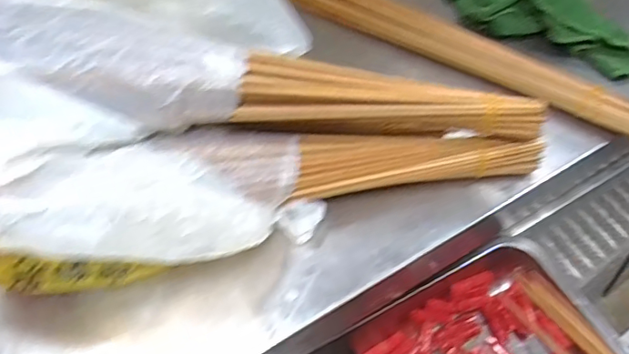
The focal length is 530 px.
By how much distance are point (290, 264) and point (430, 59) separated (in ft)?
0.84

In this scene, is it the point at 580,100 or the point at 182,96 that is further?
the point at 580,100

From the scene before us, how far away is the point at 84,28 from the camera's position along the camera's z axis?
36.4 centimetres

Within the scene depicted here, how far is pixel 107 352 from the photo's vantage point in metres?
0.38

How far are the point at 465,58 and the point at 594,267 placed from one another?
15.08 inches

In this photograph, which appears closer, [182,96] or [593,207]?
[182,96]

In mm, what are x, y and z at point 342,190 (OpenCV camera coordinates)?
(23, 10, 408)

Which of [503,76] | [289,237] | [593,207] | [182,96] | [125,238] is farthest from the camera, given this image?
[593,207]

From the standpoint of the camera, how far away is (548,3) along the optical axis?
0.50 meters

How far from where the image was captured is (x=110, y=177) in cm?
32.4

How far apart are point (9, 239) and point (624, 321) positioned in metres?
1.26

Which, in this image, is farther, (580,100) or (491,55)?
(491,55)

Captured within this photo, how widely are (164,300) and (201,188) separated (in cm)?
9.8

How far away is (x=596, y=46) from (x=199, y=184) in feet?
1.27

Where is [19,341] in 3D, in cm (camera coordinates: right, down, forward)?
(-18.9, 10.9, 39.2)

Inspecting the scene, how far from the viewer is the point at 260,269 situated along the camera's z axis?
1.316 feet

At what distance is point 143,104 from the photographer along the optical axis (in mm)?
359

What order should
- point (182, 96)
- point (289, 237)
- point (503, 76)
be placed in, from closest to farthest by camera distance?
1. point (182, 96)
2. point (289, 237)
3. point (503, 76)

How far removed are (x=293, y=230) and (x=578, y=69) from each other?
0.32 meters

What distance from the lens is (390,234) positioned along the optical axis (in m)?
0.40

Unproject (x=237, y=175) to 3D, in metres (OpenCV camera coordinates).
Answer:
(-0.050, -0.001, 0.381)

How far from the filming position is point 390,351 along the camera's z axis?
1.450ft

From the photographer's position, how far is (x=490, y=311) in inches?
18.31
